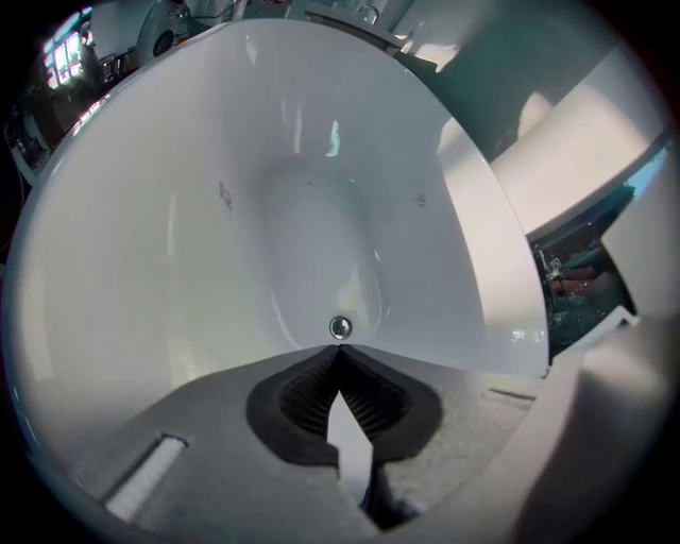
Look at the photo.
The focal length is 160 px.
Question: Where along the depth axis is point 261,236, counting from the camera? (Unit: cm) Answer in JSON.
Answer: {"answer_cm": 45.3}

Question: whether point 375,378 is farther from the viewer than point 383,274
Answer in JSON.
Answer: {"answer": false}

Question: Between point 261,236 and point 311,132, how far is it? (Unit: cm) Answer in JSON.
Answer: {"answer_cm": 45.4}

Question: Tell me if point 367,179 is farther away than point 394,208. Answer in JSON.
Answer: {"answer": true}

